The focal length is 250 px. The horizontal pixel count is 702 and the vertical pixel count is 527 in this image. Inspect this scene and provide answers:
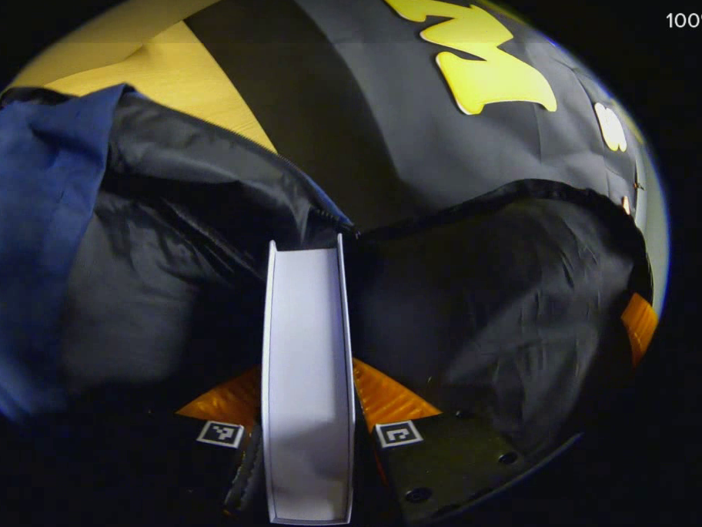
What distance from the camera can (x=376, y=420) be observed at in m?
0.079

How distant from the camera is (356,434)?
0.251 ft

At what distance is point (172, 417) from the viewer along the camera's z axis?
5.1 centimetres

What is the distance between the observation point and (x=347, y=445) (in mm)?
75

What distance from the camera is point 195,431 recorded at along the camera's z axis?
0.163 feet

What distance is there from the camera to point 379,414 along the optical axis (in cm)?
8.3

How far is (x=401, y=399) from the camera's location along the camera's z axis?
0.309ft

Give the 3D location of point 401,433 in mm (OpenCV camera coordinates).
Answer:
(21, 67, 64)

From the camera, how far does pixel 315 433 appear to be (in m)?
0.077

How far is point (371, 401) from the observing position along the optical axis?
3.64 inches
